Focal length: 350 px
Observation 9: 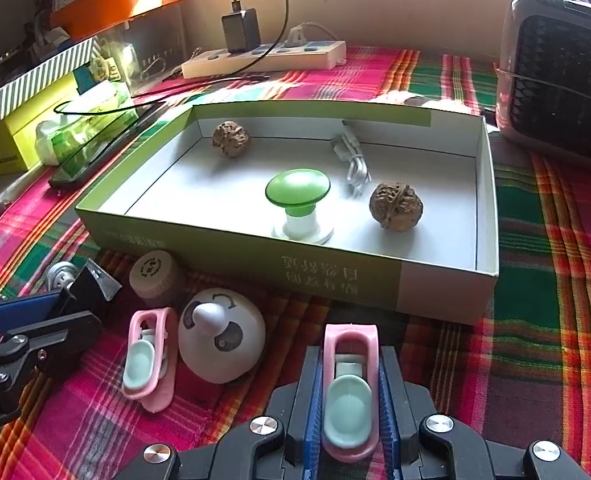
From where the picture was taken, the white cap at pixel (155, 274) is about 16.8 cm away.
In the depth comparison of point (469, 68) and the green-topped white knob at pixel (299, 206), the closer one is the green-topped white knob at pixel (299, 206).
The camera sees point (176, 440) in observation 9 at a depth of 12.3 cm.
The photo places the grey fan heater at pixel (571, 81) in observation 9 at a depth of 17.0 cm.
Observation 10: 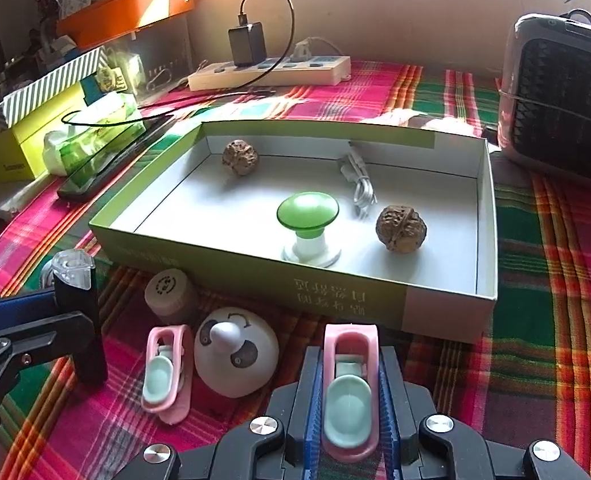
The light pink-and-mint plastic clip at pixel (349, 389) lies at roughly 10.0 cm from the camera.
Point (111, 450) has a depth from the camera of 13.2 cm.
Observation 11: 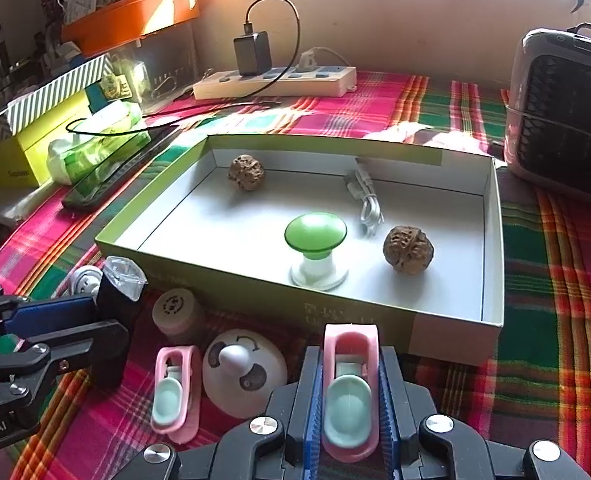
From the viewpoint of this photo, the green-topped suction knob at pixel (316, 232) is 18.2 cm away.
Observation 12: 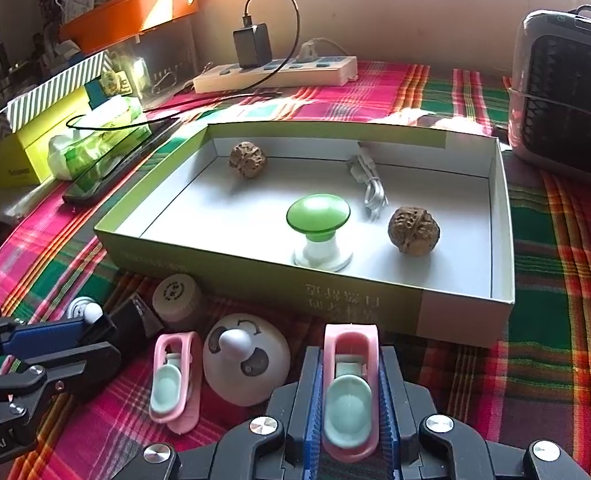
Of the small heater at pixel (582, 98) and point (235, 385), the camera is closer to point (235, 385).
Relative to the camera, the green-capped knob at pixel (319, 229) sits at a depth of 17.0 cm.
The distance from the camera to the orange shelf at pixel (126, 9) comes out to 43.6 cm.
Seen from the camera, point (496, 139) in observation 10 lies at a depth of 27.6 cm.
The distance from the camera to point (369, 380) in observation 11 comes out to 10.0 cm.
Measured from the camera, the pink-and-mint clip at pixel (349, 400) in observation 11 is 9.7 cm away.
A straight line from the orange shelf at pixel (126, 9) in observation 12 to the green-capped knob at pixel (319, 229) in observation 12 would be 55.0 cm long.
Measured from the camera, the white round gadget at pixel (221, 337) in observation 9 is 13.5 cm away.
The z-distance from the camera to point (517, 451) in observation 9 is 6.0 cm.
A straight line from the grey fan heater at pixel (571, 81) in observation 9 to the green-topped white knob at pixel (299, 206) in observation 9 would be 21.1 cm long.
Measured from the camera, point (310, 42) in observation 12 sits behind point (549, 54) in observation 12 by 28.6 cm.
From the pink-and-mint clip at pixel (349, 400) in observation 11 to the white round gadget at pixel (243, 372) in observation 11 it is 6.1 cm.
